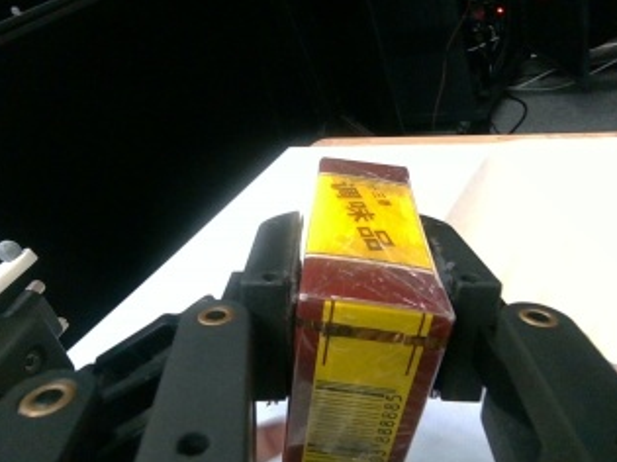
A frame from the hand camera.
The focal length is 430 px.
**From this vantage point, how far off is the surface at (427, 65) (cm)? Digits only.**
153.4

**Report the point-to-point distance between the surface at (218, 26) and the surface at (427, 65). Report lengths in cm. Digits only.**
74.5

**i need the depth for the surface at (218, 26)
Report lengths in cm. Digits only.**
132.6

**Which is nearest the camera out of the surface at (547, 239) and the surface at (380, 237)?**
surface at (380, 237)

**Can you tell how far the surface at (406, 437) is from the camera (cm)? Digits only.**
8.5

**Need to know the nearer one: the surface at (310, 96) or the surface at (463, 149).**
surface at (463, 149)

**If I drew a straight line from the surface at (406, 437) to the surface at (463, 149), how long would it be (cm)? Digits only.**
47.7

